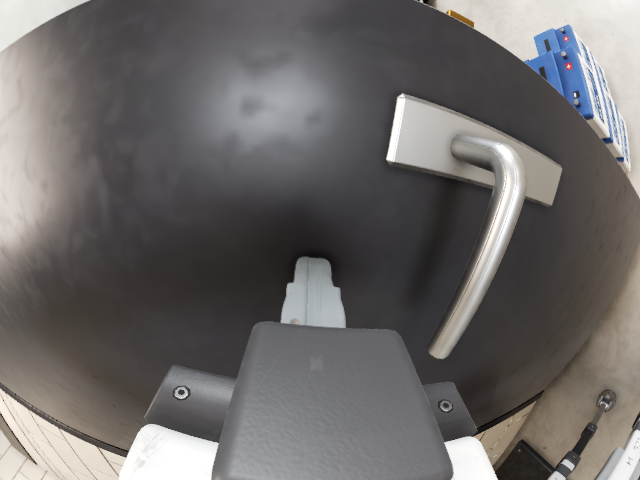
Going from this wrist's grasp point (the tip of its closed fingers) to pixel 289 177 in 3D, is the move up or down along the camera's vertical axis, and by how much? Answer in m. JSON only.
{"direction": "up", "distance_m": 0.055}

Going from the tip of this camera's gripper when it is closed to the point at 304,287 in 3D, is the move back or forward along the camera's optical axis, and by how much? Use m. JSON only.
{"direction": "back", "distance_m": 0.043}

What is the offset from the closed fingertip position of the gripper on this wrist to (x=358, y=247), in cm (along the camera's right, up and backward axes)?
(3.1, 1.4, 0.0)

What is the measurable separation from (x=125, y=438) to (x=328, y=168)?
0.706 metres

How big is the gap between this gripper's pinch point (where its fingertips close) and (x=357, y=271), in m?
0.033

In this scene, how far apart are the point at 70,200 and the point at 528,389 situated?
1121 mm

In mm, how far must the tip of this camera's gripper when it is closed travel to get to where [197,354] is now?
142

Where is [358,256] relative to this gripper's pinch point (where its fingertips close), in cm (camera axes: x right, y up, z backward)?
(3.1, 0.8, -0.3)

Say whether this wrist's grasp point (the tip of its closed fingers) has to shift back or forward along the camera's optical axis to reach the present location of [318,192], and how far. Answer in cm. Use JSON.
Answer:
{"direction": "back", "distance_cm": 2.1}

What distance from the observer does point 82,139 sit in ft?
0.336

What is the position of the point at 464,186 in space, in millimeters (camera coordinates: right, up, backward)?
(105, 39, -158)

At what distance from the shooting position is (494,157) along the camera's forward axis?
0.101 m

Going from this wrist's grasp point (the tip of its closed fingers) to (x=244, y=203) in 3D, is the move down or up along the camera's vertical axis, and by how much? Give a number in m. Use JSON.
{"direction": "up", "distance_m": 0.041}

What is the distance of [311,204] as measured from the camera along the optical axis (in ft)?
0.490

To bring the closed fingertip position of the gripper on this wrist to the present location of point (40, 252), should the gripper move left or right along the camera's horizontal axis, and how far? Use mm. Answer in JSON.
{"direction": "left", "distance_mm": 252}

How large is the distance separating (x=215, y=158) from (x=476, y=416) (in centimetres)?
81.4

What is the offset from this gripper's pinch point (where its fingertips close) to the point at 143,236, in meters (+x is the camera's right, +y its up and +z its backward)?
(-0.115, 0.022, 0.027)

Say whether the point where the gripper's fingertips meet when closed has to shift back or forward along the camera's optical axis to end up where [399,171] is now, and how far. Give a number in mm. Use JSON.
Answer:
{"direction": "back", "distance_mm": 20}

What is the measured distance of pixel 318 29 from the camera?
10.3cm

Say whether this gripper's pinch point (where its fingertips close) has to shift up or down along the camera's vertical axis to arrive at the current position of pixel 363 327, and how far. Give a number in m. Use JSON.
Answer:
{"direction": "down", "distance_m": 0.056}
